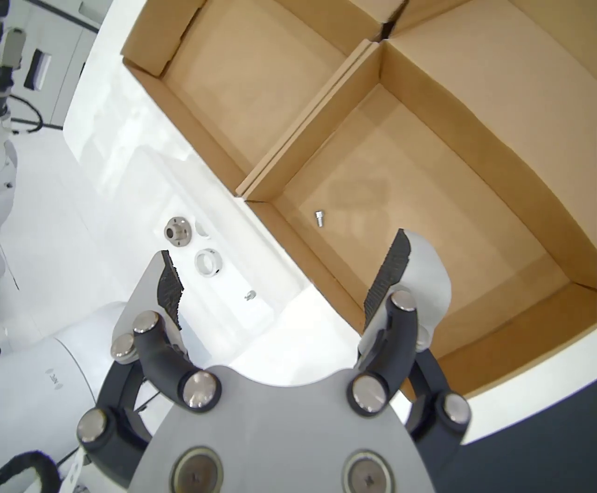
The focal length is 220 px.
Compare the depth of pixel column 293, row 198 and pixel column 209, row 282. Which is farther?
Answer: pixel column 209, row 282
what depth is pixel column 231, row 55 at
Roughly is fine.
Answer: 0.33 m
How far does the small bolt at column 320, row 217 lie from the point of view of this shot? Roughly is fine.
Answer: 0.30 m
